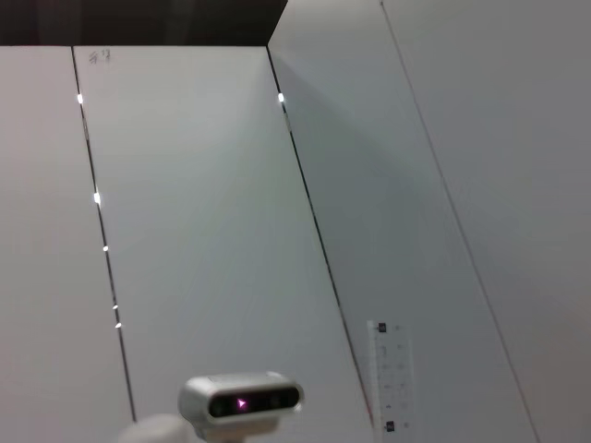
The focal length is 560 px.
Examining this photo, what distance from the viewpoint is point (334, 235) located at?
1062 millimetres

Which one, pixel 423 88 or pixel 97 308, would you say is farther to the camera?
pixel 97 308

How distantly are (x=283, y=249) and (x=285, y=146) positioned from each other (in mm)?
233

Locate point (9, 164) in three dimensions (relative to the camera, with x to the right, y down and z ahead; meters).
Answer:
(-0.503, -0.101, 0.972)

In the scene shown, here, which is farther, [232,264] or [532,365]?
[232,264]

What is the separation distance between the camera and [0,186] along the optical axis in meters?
0.953

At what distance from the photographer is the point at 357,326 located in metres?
1.020

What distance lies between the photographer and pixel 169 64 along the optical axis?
1.157 meters

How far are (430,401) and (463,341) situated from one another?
13.6cm

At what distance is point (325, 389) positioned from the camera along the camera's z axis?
1.004 metres

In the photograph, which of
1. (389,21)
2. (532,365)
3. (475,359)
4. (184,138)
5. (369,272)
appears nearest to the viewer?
(532,365)

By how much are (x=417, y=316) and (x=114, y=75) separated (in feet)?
2.426

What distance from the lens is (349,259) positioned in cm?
102.0

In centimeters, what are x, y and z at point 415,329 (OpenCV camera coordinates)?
(17.3, 16.4, 85.9)

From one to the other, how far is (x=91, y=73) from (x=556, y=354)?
93.8 centimetres

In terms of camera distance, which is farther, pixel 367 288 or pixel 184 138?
pixel 184 138

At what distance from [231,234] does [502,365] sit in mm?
547

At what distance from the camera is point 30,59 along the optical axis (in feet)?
3.472

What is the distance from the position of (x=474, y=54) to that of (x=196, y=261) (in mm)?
588

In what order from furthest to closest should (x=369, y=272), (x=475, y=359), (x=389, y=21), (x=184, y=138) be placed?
(x=184, y=138), (x=369, y=272), (x=389, y=21), (x=475, y=359)

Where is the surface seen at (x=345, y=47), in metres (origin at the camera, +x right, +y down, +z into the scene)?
(0.074, -0.297, 0.948)

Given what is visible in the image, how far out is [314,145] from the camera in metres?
1.097

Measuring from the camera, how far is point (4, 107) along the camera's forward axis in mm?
1007
